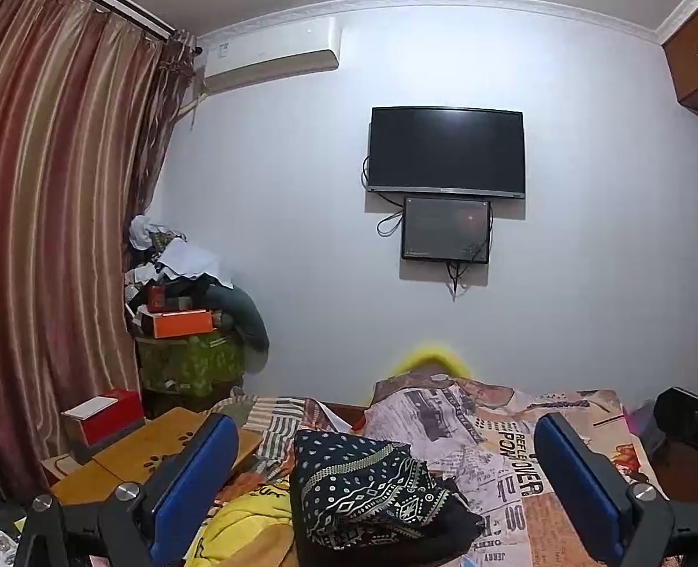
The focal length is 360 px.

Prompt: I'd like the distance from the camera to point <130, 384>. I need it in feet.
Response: The camera is 5 ft from point <130, 384>.

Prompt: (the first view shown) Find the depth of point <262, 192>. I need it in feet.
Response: 6 ft.

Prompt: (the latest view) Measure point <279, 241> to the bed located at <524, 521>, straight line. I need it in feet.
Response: Roughly 5 ft.

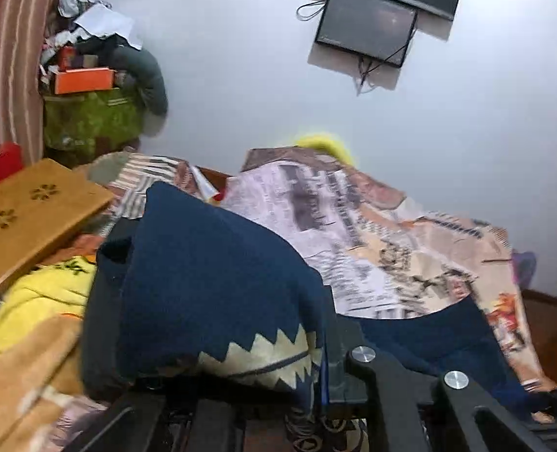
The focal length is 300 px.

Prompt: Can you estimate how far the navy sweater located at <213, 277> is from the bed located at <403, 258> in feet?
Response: Just about 2 ft.

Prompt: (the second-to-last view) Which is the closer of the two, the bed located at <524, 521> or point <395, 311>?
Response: Pretty sure it's the bed located at <524, 521>.

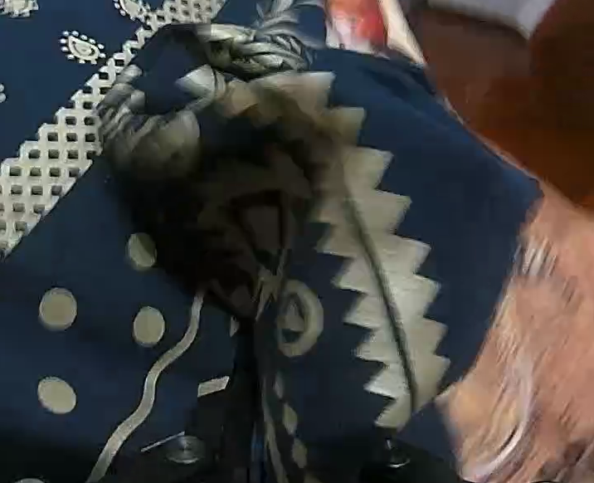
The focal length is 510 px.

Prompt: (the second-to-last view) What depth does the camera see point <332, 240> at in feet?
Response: About 2 ft from the camera.

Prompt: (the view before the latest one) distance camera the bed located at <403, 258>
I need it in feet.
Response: Close to 2 ft.

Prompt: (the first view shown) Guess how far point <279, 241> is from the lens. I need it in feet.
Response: Close to 6 ft.

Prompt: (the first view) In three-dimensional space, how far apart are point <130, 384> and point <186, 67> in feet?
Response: Around 6 ft, point to point.

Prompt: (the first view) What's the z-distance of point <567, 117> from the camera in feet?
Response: Approximately 5 ft.

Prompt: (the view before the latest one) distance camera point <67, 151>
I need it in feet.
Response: Looks like 4 ft.

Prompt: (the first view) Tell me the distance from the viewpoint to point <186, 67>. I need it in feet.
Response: Close to 6 ft.

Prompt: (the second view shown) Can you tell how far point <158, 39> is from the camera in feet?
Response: The camera is 4 ft from point <158, 39>.

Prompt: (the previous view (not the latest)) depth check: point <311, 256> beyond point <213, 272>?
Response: Yes.

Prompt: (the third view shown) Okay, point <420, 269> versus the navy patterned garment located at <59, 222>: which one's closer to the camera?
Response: Point <420, 269> sits closer.

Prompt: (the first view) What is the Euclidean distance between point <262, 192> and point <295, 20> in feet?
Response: Straight line: 4 ft.

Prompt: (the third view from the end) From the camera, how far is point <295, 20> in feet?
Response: It's roughly 5 ft from the lens.

